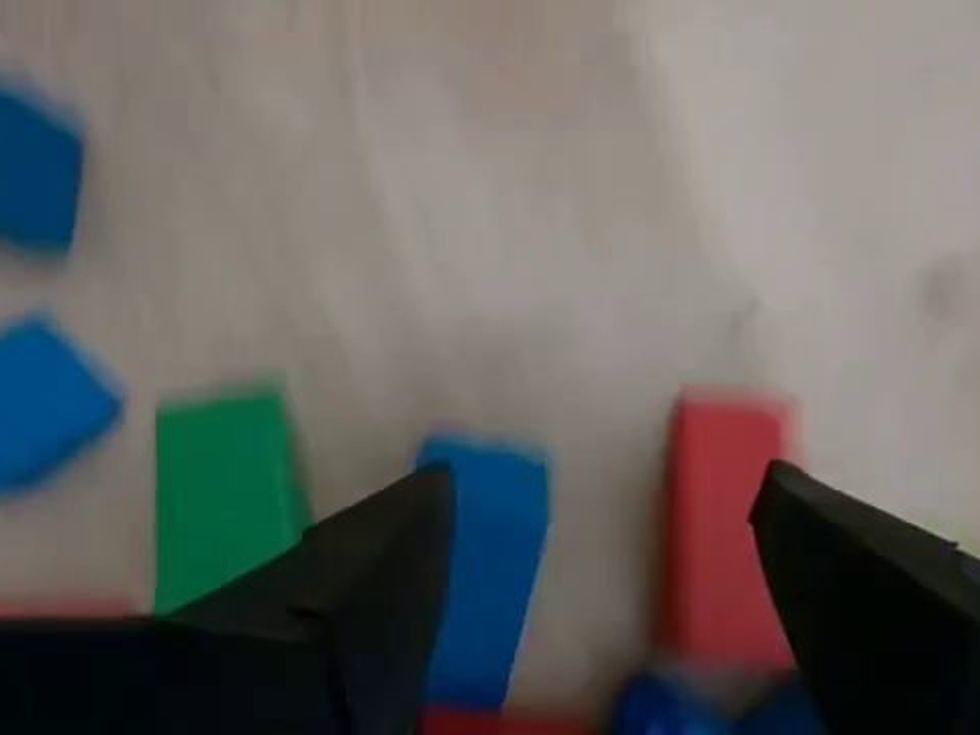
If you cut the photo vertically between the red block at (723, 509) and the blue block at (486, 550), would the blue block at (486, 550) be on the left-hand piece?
yes
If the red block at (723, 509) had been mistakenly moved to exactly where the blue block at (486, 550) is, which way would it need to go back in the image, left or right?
right
